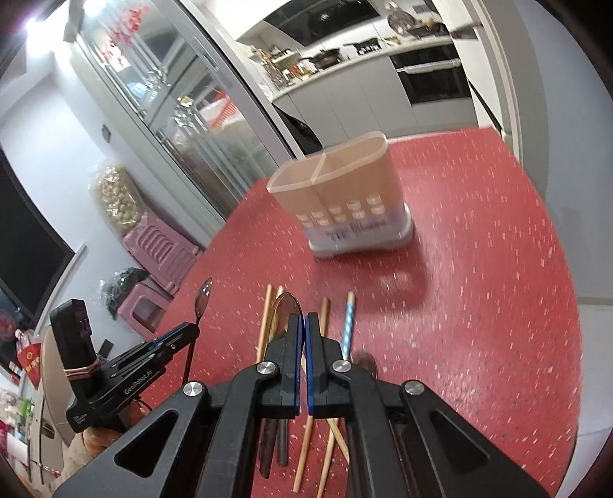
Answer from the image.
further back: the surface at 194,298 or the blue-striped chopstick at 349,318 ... surface at 194,298
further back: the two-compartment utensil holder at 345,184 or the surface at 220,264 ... surface at 220,264
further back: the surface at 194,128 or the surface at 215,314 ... surface at 194,128
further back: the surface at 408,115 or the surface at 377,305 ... surface at 408,115
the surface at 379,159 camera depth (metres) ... 0.211
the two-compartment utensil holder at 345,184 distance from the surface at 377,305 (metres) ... 0.139
